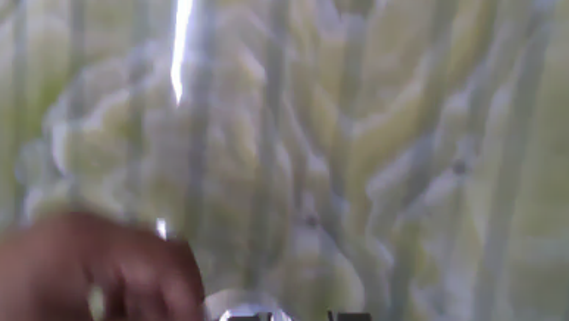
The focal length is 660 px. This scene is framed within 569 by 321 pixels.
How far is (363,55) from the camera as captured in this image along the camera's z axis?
1.024 feet

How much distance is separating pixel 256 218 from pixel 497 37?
15.4 centimetres

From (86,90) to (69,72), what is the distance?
15 millimetres

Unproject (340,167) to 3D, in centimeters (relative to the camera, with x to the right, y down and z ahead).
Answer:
(2.8, 0.3, 32.8)

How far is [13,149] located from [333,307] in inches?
8.73

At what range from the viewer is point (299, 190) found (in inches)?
13.42

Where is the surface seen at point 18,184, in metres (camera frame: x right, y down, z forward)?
(-0.166, 0.015, 0.423)

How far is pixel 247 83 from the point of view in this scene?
34.1 centimetres

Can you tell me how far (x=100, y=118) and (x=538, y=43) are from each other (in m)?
0.24

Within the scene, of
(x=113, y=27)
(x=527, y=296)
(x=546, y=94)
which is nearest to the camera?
(x=546, y=94)

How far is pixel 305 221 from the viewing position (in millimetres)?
343

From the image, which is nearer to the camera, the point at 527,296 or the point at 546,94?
the point at 546,94

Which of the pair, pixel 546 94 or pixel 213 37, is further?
pixel 213 37

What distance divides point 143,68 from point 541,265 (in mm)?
228

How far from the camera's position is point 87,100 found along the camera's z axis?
388mm

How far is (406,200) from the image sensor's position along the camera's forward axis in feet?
1.04

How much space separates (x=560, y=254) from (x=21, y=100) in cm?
31.5

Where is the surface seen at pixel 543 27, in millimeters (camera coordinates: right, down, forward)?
(110, -56, 277)

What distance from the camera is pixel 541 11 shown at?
0.28 meters

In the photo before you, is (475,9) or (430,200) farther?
(430,200)

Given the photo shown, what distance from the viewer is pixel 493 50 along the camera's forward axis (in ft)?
0.94

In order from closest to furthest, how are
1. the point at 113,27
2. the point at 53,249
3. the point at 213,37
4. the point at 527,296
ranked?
the point at 53,249
the point at 527,296
the point at 213,37
the point at 113,27

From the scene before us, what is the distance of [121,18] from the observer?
1.203ft
